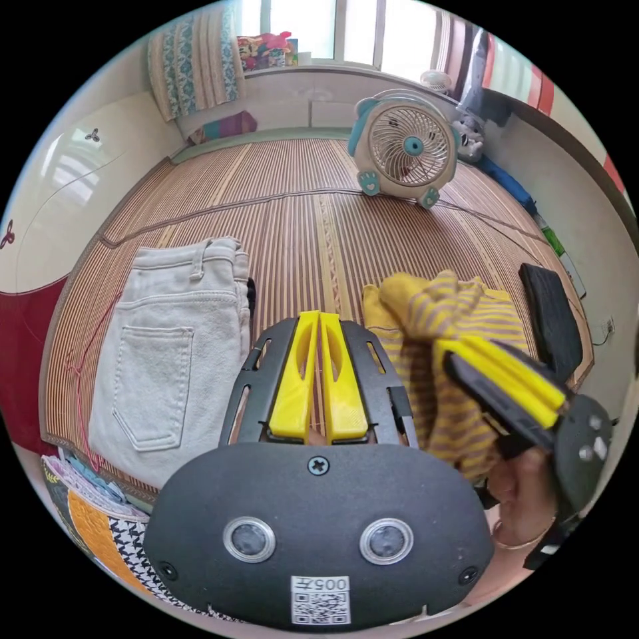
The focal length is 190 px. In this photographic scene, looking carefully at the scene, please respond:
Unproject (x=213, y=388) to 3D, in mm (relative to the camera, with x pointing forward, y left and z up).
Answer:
(151, 101, -59)

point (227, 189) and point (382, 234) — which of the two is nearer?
point (382, 234)

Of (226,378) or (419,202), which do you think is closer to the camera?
(226,378)

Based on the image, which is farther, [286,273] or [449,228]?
[449,228]

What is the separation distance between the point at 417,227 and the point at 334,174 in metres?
0.303

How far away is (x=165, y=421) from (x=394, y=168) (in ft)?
1.996

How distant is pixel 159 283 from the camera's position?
182 mm

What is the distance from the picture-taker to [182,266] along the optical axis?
188mm

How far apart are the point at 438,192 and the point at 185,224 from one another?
67.3cm

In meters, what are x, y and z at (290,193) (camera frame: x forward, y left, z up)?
(0.408, 0.081, 0.334)

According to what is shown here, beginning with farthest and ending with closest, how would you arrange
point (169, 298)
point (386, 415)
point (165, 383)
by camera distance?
point (169, 298), point (165, 383), point (386, 415)

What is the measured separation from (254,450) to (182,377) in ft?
0.505

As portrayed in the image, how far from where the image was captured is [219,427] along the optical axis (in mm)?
139

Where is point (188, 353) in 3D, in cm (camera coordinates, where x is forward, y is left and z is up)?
(15.6, 13.2, -2.9)

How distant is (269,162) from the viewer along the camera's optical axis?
52.0 cm

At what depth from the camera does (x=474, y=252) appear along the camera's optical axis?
0.354 m

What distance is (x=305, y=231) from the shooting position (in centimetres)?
34.3

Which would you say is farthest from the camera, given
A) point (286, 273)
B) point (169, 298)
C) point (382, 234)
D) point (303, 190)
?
point (303, 190)

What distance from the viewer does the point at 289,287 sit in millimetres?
290

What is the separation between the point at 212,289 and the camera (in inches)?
6.92

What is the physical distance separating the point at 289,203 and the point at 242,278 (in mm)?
292

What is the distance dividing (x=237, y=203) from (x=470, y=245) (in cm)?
61.5

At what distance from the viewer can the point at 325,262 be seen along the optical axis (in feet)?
1.024
